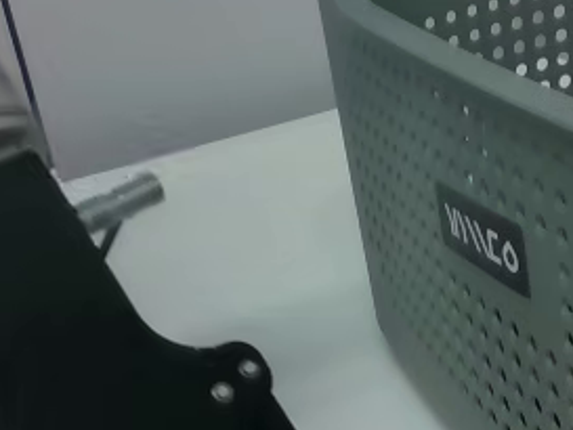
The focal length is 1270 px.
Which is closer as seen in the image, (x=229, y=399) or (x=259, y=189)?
(x=229, y=399)

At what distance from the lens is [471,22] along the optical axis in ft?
1.768

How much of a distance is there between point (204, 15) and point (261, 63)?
0.165 ft

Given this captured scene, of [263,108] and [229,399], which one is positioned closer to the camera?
[229,399]

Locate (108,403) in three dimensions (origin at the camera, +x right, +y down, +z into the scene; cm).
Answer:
(-4.3, 4.5, 30.6)

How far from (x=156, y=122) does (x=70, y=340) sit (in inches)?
21.61

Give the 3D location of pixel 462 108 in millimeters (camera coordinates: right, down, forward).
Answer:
(49, -30, 354)

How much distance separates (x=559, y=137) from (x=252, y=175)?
0.454 m

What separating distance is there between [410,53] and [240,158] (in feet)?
1.372

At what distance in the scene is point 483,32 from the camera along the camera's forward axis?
54.3 cm

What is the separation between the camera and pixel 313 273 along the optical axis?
611 mm

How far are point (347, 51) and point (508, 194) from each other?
0.402ft

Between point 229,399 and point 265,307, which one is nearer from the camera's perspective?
point 229,399

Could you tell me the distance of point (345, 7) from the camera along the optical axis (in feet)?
1.362

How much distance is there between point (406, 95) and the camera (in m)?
0.395

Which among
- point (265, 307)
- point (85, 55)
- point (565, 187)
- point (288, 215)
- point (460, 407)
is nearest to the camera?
point (565, 187)

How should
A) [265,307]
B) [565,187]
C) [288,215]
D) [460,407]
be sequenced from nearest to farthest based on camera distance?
1. [565,187]
2. [460,407]
3. [265,307]
4. [288,215]

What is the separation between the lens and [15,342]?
30.5 cm

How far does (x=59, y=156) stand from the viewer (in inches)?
33.07

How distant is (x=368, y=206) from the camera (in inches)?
18.83

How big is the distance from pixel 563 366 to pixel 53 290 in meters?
0.137

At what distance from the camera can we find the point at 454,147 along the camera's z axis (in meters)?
0.368

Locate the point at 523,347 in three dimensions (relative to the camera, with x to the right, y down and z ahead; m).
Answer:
(0.069, 0.038, 0.365)
